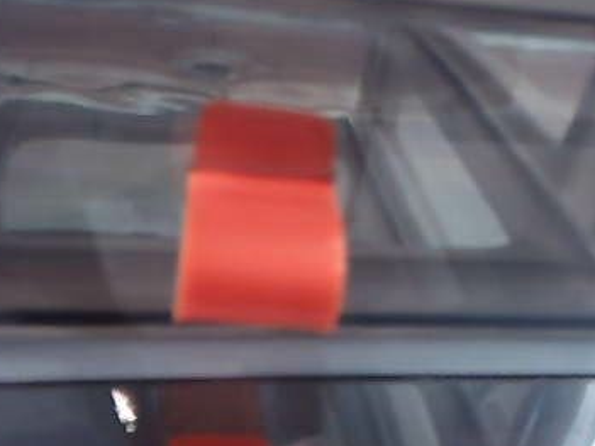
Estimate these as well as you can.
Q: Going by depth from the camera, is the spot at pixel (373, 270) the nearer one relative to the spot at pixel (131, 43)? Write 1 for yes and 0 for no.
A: 0
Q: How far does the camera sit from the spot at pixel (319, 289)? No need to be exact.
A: 0.07 m
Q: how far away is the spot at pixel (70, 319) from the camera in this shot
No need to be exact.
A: 0.09 m
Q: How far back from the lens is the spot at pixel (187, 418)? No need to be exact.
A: 0.10 m
